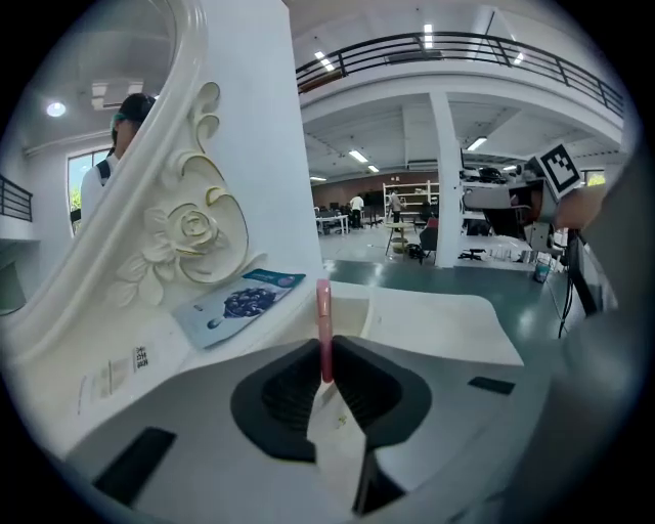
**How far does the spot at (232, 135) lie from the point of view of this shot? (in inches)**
It's 8.8in away.

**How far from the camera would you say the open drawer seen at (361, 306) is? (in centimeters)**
That's 19.2cm.

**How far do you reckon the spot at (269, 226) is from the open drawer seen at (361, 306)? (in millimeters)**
The distance is about 265mm.

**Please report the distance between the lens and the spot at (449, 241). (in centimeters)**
Looks like 184.7cm.

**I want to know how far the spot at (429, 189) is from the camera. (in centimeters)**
385.5cm.

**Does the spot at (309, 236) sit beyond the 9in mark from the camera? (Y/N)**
Y.

